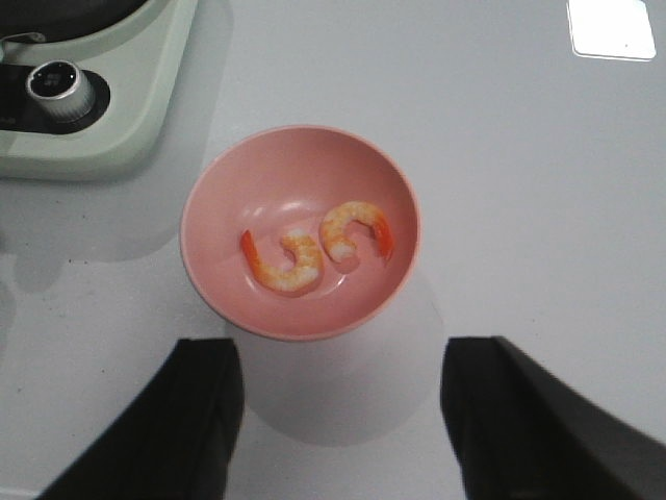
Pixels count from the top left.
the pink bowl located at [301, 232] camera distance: 33.5 cm.
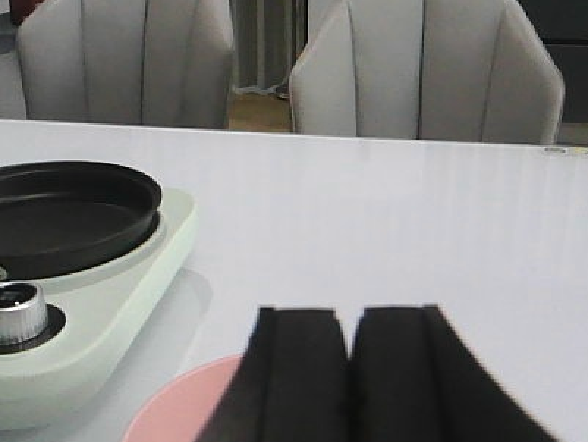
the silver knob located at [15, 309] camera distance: 38.2 cm.
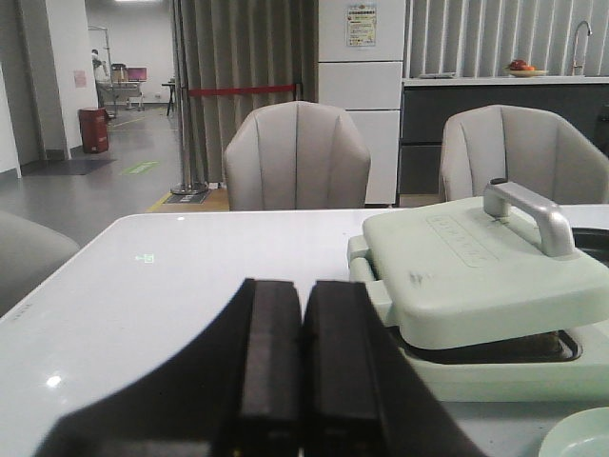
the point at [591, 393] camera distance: 36.2 cm.
